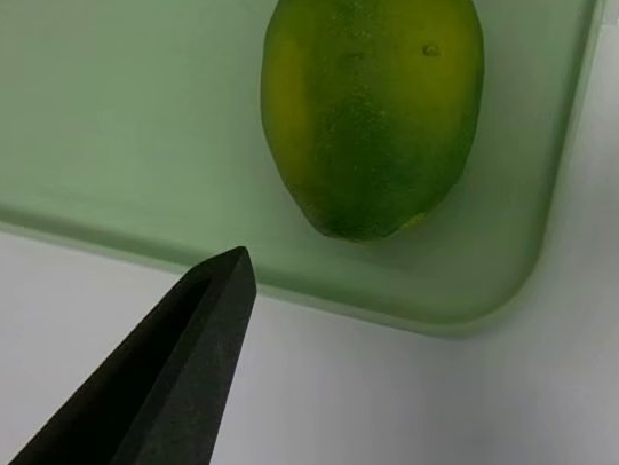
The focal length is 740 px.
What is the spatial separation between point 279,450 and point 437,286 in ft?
0.268

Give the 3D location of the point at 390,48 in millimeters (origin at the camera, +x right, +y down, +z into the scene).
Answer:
(21, -46, 191)

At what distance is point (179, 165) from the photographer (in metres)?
0.282

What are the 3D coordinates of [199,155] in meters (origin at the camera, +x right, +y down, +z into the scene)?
(-0.036, -0.026, 0.279)

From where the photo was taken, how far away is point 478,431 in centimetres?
23.9

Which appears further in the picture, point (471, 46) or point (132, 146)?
point (132, 146)

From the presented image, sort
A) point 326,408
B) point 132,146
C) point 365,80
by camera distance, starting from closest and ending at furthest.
point 365,80 < point 326,408 < point 132,146

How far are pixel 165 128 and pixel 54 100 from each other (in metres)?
0.046

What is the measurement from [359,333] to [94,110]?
0.416ft

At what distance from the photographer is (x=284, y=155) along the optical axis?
207 millimetres

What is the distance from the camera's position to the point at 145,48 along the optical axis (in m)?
0.288

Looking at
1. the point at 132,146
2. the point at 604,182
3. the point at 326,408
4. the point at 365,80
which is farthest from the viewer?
the point at 132,146

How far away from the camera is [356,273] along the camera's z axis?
0.256m

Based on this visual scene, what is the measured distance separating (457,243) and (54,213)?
15.1cm

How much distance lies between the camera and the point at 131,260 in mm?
286

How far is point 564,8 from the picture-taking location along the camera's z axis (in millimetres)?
234

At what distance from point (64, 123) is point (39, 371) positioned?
93 mm

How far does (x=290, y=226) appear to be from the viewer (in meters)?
0.265

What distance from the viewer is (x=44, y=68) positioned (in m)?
0.303

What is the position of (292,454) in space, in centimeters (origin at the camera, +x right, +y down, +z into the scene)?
(-0.6, 7.8, 26.2)

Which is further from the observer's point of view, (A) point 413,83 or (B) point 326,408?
(B) point 326,408

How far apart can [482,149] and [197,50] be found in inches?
4.22

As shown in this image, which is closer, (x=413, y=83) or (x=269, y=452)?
(x=413, y=83)
